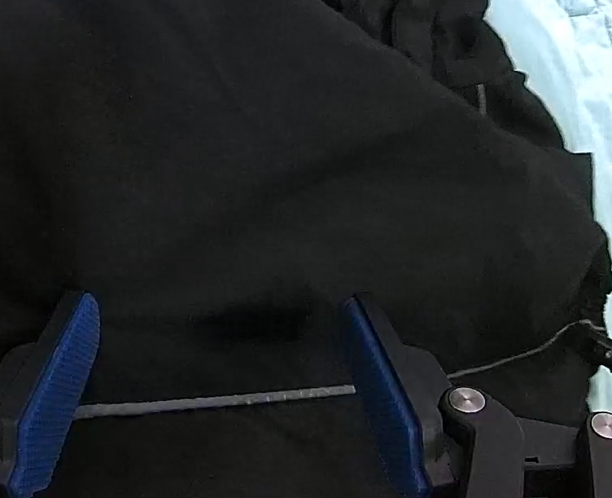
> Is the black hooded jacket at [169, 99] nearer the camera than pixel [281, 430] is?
yes
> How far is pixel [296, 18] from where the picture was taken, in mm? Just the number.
137
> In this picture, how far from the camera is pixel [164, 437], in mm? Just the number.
129
